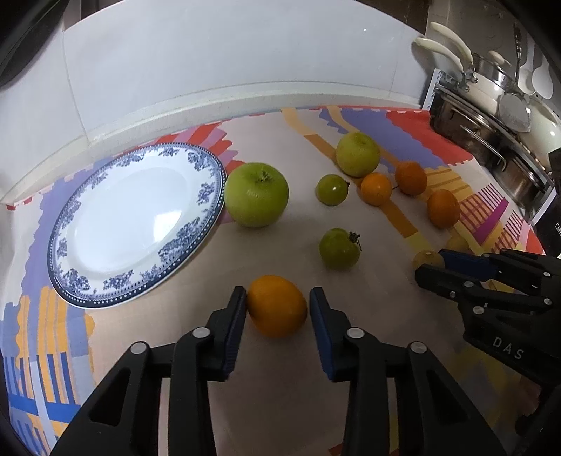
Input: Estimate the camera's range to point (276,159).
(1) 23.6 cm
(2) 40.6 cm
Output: 1
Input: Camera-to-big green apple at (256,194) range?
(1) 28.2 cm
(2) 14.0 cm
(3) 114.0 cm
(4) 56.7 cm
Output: 2
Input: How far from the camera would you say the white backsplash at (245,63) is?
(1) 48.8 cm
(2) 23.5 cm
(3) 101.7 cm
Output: 2
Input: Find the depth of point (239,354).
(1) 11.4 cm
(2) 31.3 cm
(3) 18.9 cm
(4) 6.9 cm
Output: 1
